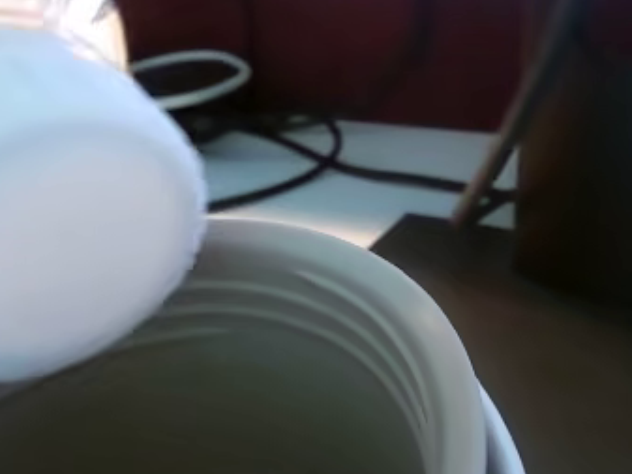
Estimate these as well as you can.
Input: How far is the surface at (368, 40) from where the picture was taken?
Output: Measured from the camera, the surface at (368, 40) is 49.0cm away.
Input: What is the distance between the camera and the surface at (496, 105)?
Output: The camera is separated from the surface at (496, 105) by 45.7cm.
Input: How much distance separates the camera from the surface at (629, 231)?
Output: Measured from the camera, the surface at (629, 231) is 23.5cm away.
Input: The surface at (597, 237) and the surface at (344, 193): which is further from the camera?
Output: Of the two, the surface at (597, 237) and the surface at (344, 193), the farther is the surface at (344, 193).
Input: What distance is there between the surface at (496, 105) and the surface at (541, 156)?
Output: The real-world distance between the surface at (496, 105) and the surface at (541, 156) is approximately 22.9cm.
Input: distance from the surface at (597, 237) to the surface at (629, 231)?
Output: The surface at (597, 237) and the surface at (629, 231) are 1.2cm apart.
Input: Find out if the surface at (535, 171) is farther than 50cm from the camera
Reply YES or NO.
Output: NO
